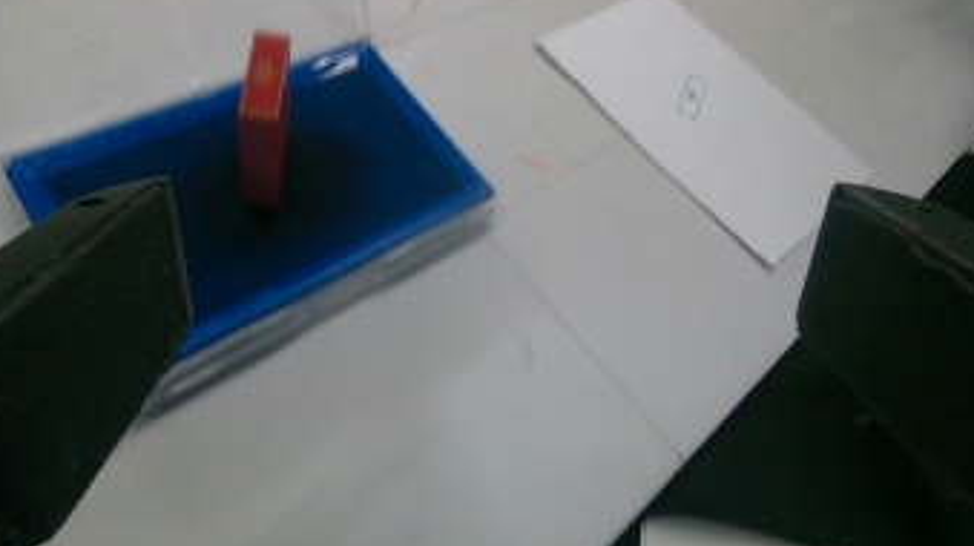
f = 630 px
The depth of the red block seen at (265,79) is 17.0 centimeters.
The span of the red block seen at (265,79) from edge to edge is 1.2 centimeters.
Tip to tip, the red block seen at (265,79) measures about 5.2 centimeters.
